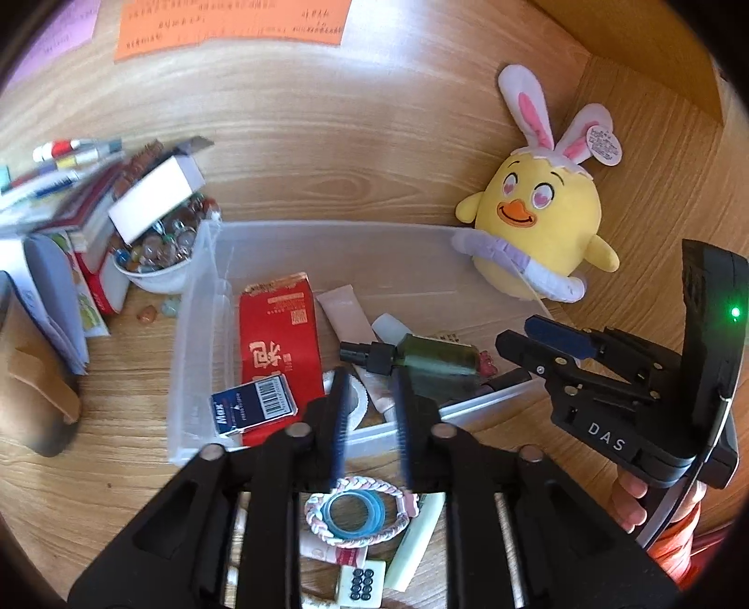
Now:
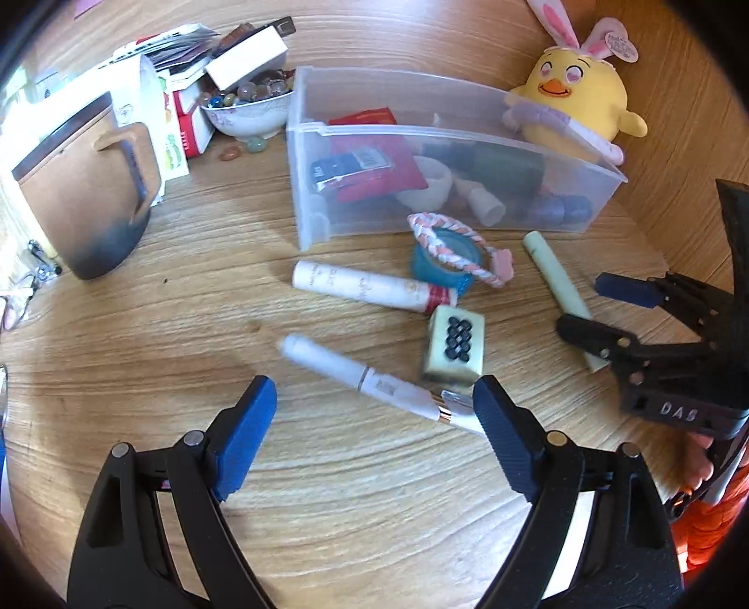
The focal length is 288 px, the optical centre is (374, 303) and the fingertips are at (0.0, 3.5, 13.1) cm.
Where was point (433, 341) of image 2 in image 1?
[340, 588]
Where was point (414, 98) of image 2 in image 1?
[338, 253]
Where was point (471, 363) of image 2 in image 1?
[372, 600]
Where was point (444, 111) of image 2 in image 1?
[375, 266]
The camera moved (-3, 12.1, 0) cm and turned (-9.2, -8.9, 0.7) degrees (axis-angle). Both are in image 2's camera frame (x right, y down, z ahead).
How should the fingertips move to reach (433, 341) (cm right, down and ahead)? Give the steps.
Same point in image 1: (340, 588)
Lens distortion: too large to triangulate
Estimated depth ≈ 12.4 cm
Right of the camera = (x - centre x) * depth / focal length = (433 - 374) * 12.4 / 288 = 2.5 cm
Down from the camera = (y - centre y) * depth / focal length = (341 - 303) * 12.4 / 288 = 1.6 cm
From the fingertips = (right, down, depth) - fingertips = (2.5, 1.6, 12.4) - (0.0, 3.5, 13.1) = (2.5, -1.9, -0.7) cm
Is that point where the fingertips would close? no
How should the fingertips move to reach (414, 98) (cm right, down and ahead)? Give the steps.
Same point in image 1: (338, 253)
Lens distortion: too large to triangulate
Estimated depth ≈ 22.7 cm
Right of the camera ≈ 4.0 cm
Down from the camera ≈ -20.0 cm
From the fingertips = (right, down, depth) - fingertips = (4.0, -20.0, 22.7) - (0.0, 3.5, 13.1) = (4.0, -23.5, 9.6) cm
Is that point where the fingertips would close? no
